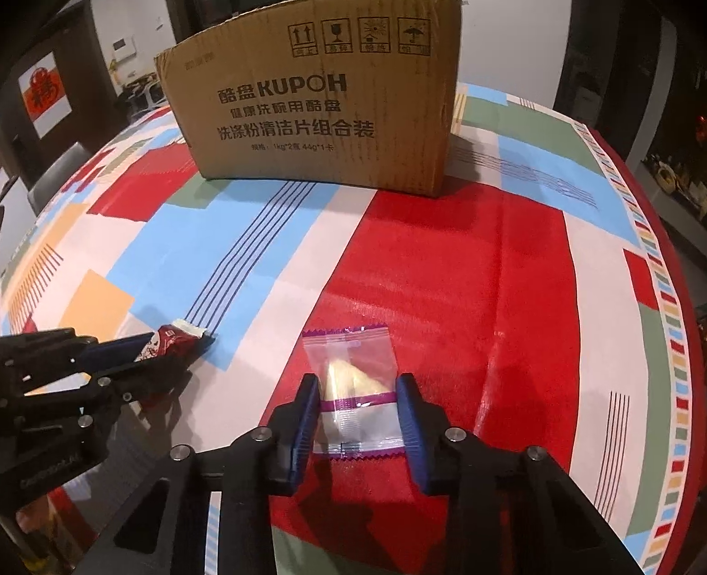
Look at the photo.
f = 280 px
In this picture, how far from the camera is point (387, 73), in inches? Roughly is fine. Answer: 5
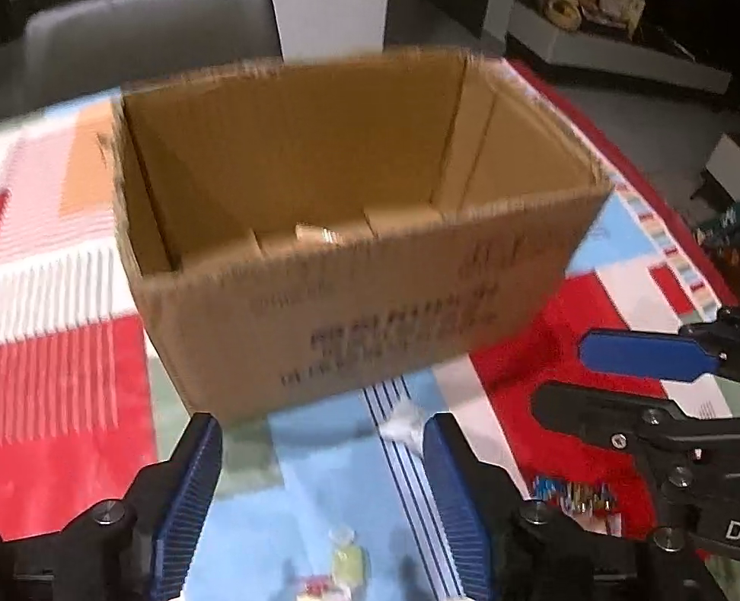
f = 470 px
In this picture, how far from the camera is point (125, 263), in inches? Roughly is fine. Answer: 6
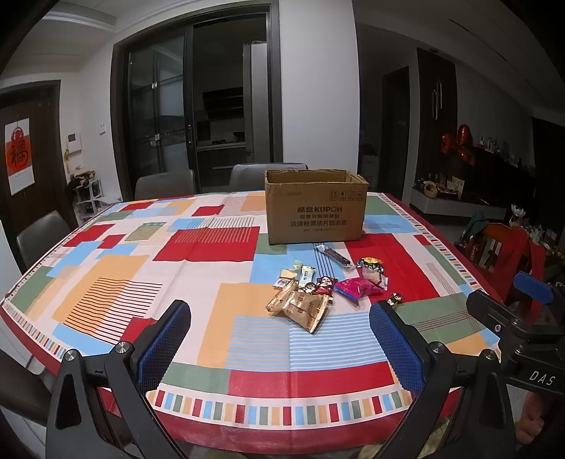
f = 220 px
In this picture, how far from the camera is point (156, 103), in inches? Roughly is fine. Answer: 55
